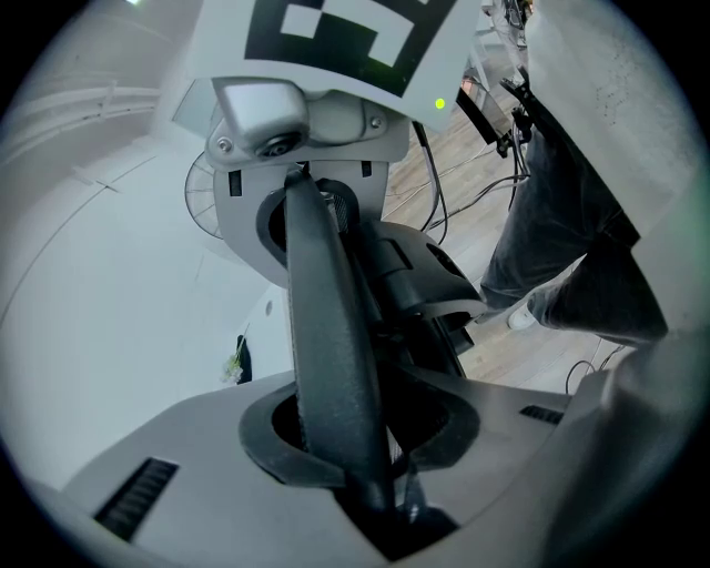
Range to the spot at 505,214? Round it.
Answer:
Looks like 98 cm.
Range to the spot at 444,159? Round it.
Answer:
Looks like 143 cm.
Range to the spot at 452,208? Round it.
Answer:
Looks like 127 cm.
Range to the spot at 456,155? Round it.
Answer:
Looks like 135 cm.
